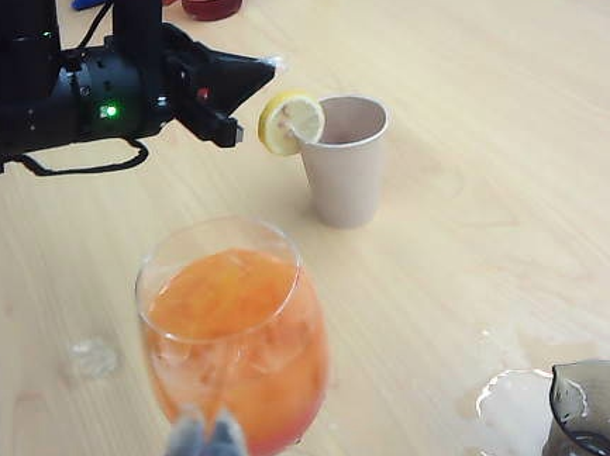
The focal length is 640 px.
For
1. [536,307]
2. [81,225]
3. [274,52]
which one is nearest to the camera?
[536,307]

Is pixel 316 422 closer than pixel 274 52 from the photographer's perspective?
Yes

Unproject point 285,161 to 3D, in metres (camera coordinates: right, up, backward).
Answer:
(-0.019, 0.066, -0.624)

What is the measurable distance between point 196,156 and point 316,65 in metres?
0.207

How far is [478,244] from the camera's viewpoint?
1.697ft

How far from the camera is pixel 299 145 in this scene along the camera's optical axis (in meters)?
0.502

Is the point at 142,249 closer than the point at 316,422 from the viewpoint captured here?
No

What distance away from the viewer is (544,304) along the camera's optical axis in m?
0.468

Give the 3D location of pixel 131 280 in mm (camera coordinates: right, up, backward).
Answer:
(-143, -44, -526)

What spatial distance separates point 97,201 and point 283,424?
41.6 centimetres

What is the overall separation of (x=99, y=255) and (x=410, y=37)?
1.524ft

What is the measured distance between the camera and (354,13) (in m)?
0.852

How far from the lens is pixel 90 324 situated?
0.496m

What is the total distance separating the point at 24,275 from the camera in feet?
1.783

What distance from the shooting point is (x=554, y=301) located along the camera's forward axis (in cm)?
47.0

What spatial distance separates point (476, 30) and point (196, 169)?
0.393 meters

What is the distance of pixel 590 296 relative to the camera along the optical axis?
0.471 metres

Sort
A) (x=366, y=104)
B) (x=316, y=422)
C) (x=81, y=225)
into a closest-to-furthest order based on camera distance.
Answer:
(x=316, y=422), (x=366, y=104), (x=81, y=225)

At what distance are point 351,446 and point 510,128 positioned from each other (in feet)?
1.181

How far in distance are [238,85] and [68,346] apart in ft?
0.775

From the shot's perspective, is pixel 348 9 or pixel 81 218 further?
pixel 348 9

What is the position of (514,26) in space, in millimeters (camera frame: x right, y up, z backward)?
(252, 244, -775)

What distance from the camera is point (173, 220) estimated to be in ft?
1.893
